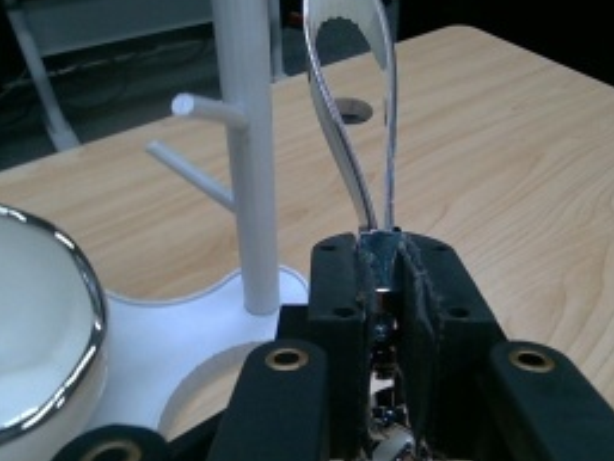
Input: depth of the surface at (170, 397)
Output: 25.4 centimetres
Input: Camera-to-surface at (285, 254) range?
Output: 34.1 centimetres
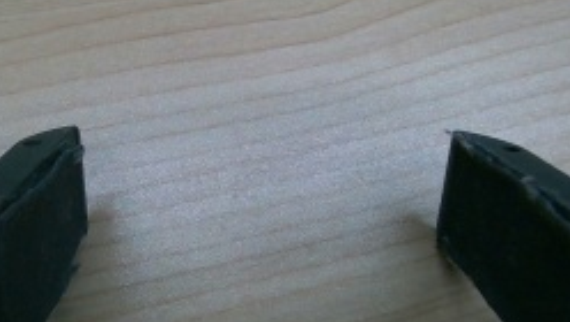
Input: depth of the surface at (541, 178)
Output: 7.7 centimetres
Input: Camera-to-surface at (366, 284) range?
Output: 10.3 centimetres
